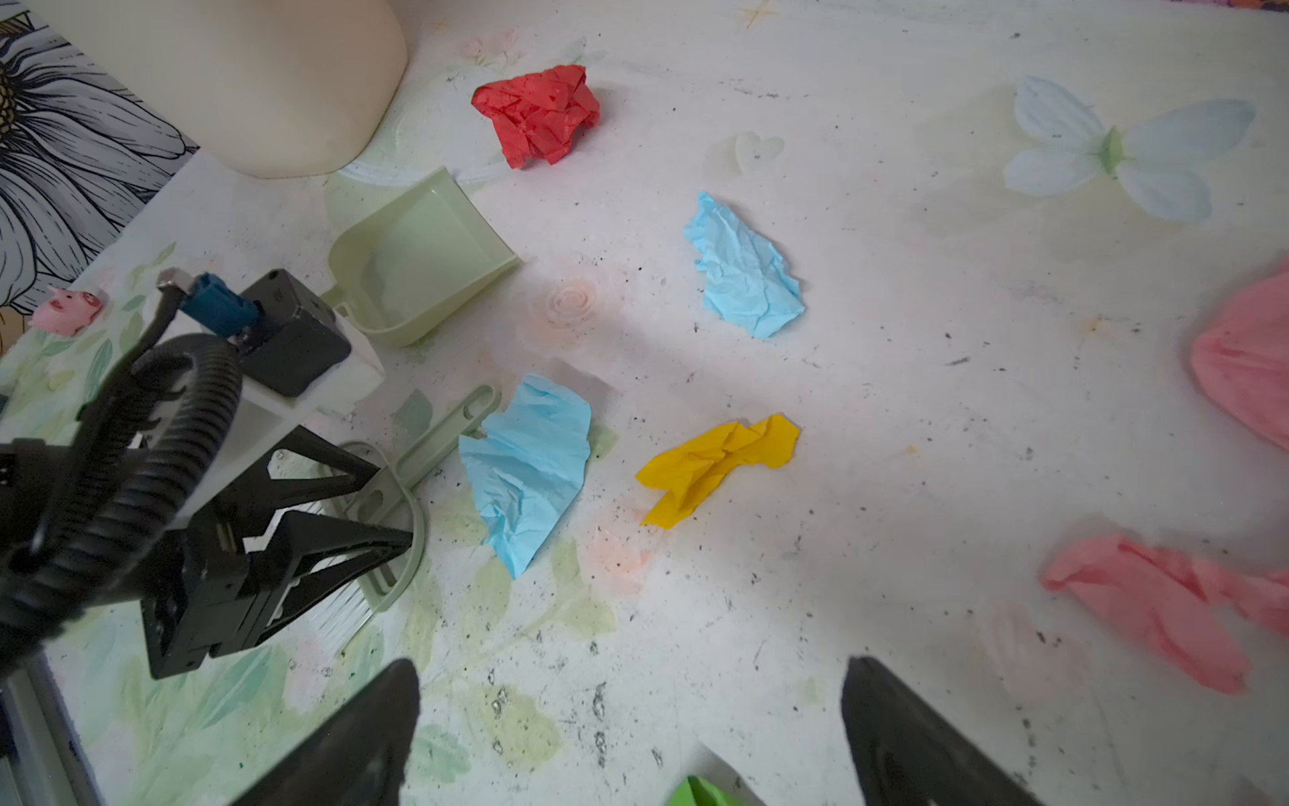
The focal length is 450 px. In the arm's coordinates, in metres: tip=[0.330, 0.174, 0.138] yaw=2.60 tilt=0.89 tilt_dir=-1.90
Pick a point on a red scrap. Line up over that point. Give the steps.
Red scrap: at (534, 107)
Going straight down, the gripper lands at: (699, 653)
Gap right in the picture ≈ -0.089 m
Gap up in the picture ≈ 0.329 m
Picture right, in the arm's axes = (cos(yaw), sin(yaw)) = (cos(2.60), sin(2.60)) = (-0.857, 0.516)
Picture up, in the arm's axes = (-sin(yaw), cos(yaw)) = (-0.516, -0.857)
Move = gap right * picture right + gap up * picture up = -0.089 * (-0.857, 0.516) + 0.329 * (-0.516, -0.857) = (-0.093, -0.328) m
New position = tip + move = (0.330, 0.174) + (-0.093, -0.328) = (0.237, -0.154) m
Distance to move = sqrt((-0.093)^2 + (-0.328)^2) = 0.341 m
Lined up before moving (within 0.02 m)? 0.341 >= 0.02, so no
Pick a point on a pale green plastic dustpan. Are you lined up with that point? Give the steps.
Pale green plastic dustpan: at (423, 253)
Going straight down, the gripper lands at: (699, 653)
Gap right in the picture ≈ -0.195 m
Gap up in the picture ≈ 0.261 m
Picture right, in the arm's axes = (cos(yaw), sin(yaw)) = (cos(2.60), sin(2.60)) = (-0.857, 0.516)
Picture up, in the arm's axes = (-sin(yaw), cos(yaw)) = (-0.516, -0.857)
Move = gap right * picture right + gap up * picture up = -0.195 * (-0.857, 0.516) + 0.261 * (-0.516, -0.857) = (0.032, -0.324) m
New position = tip + move = (0.330, 0.174) + (0.032, -0.324) = (0.362, -0.150) m
Distance to move = sqrt(0.032^2 + (-0.324)^2) = 0.326 m
Lined up (within 0.02 m)? 0.326 >= 0.02, so no
